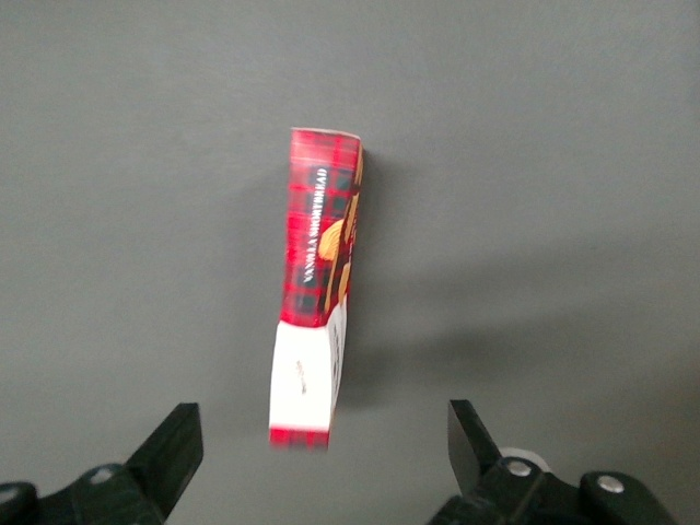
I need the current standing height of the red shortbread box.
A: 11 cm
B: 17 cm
A
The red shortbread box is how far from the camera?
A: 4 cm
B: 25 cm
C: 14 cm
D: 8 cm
B
